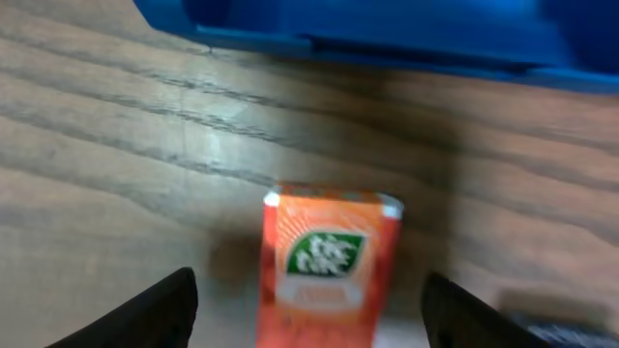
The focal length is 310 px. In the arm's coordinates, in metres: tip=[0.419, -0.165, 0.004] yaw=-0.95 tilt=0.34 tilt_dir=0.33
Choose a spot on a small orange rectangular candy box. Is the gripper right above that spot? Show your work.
Small orange rectangular candy box: pixel (329, 266)
Where the gripper would land: (303, 290)
Error right in the image ≈ 0.008 m
Error up in the image ≈ 0.009 m
Image right, in the arm's axes = (cos(yaw), sin(yaw)) = (cos(-0.95), sin(-0.95)) = (0.582, -0.813)
Image up, in the arm's axes = (-sin(yaw), cos(yaw)) = (0.813, 0.582)
Move = error right · image right + error up · image up = 0.008 · (0.582, -0.813) + 0.009 · (0.813, 0.582) = (0.012, -0.001) m
Target = tip + move = (0.419, -0.165) + (0.012, -0.001) = (0.431, -0.166) m
Length of the move = √(0.012² + (-0.001)²) = 0.012 m
Lined up (within 0.02 m)? 0.012 < 0.02, so yes
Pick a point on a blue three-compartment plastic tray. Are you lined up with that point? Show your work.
Blue three-compartment plastic tray: pixel (388, 28)
Where the gripper would land: (303, 290)
Error right in the image ≈ 0.025 m
Error up in the image ≈ 0.079 m
Image right, in the arm's axes = (cos(yaw), sin(yaw)) = (cos(-0.95), sin(-0.95)) = (0.582, -0.813)
Image up, in the arm's axes = (-sin(yaw), cos(yaw)) = (0.813, 0.582)
Move = error right · image right + error up · image up = 0.025 · (0.582, -0.813) + 0.079 · (0.813, 0.582) = (0.079, 0.026) m
Target = tip + move = (0.419, -0.165) + (0.079, 0.026) = (0.498, -0.139) m
Length of the move = √(0.079² + 0.026²) = 0.083 m
Lined up (within 0.02 m)? 0.083 ≥ 0.02, so no
